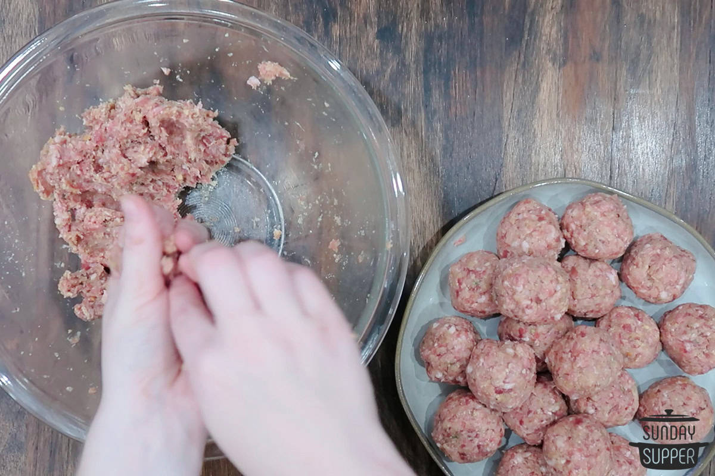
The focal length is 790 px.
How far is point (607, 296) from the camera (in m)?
0.51
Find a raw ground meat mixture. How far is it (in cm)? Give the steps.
Location: (121, 168)
Edges: (59, 288), (183, 102)
Apparent size = sqrt((183 - 59)**2 + (288 - 102)**2) = 224 px
Physical size ~ 14.2 cm
Depth = focal length * physical size / apparent size = 790 * 14.2 / 224 = 50.1 cm
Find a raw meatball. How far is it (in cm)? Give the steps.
Location: (583, 362)
Edges: (553, 378), (614, 346)
Apparent size = sqrt((614 - 553)**2 + (378 - 346)**2) = 69 px
Physical size ~ 4.3 cm
Depth = focal length * physical size / apparent size = 790 * 4.3 / 69 = 49.2 cm
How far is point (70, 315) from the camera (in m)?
0.51
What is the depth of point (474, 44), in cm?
55.4
